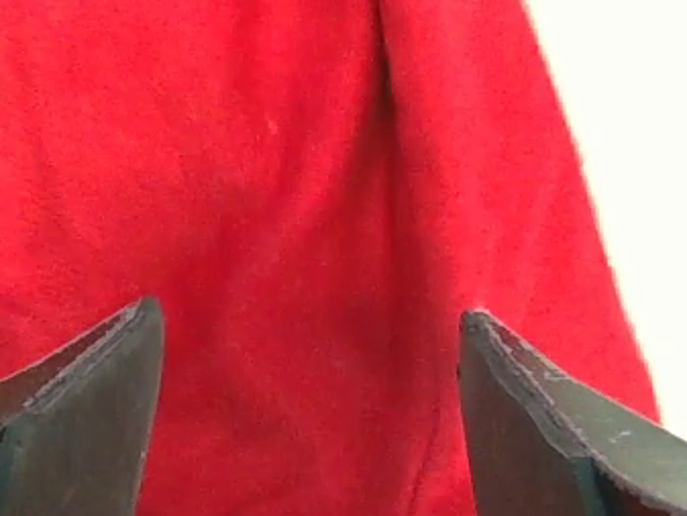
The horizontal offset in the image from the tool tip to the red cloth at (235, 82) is 2.3 cm to the left.
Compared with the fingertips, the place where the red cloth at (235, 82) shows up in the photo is higher.
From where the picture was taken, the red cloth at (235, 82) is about 21.3 cm away.
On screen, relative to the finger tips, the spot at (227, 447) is lower.
